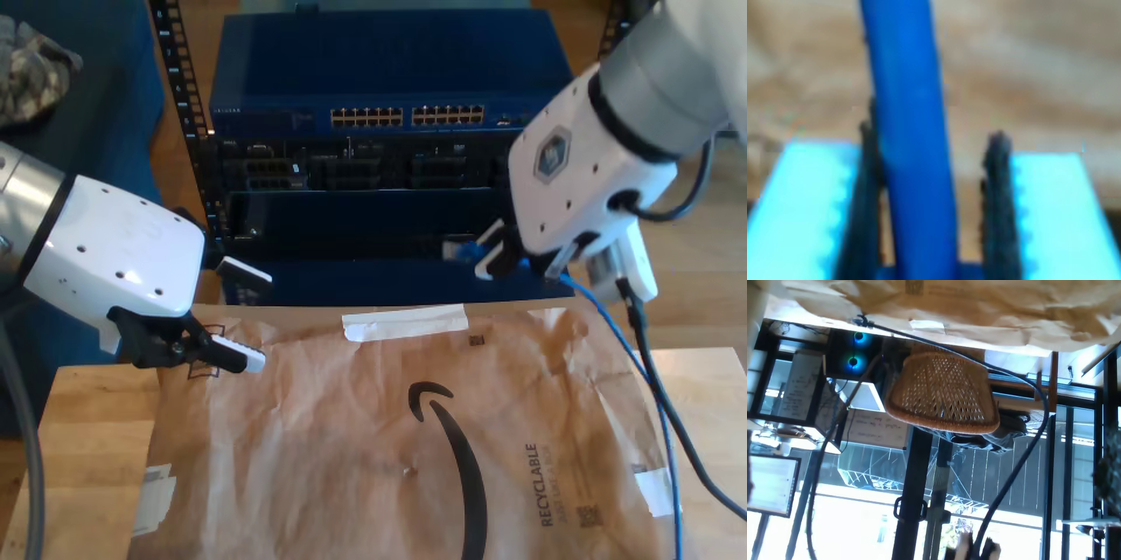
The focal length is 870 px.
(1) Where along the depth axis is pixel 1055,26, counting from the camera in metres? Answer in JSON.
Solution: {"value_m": 0.422}
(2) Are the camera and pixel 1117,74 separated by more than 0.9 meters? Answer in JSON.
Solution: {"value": false}
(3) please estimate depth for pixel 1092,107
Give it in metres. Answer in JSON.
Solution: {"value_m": 0.447}
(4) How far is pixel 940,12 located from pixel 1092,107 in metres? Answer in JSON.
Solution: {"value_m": 0.092}
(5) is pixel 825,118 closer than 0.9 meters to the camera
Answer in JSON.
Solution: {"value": true}
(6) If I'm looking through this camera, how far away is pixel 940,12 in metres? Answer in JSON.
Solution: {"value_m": 0.430}
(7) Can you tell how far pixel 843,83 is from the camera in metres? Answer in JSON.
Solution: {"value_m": 0.465}
